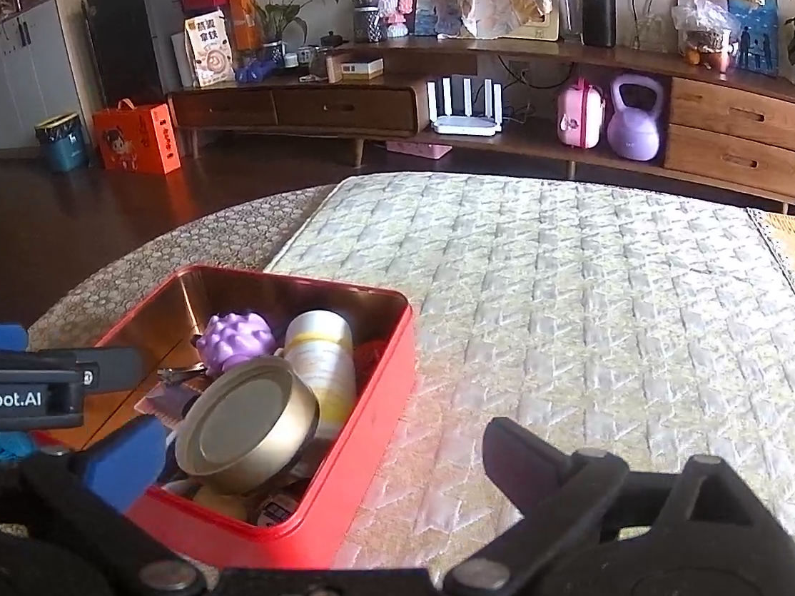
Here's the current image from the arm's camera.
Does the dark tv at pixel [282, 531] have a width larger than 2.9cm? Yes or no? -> I'd need a view that shows the dark tv, and this one doesn't.
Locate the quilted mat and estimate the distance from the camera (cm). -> [587, 311], 38.6cm
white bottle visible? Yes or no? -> yes
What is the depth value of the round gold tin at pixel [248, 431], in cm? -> 24.2cm or so.
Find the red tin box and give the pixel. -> [374, 382]
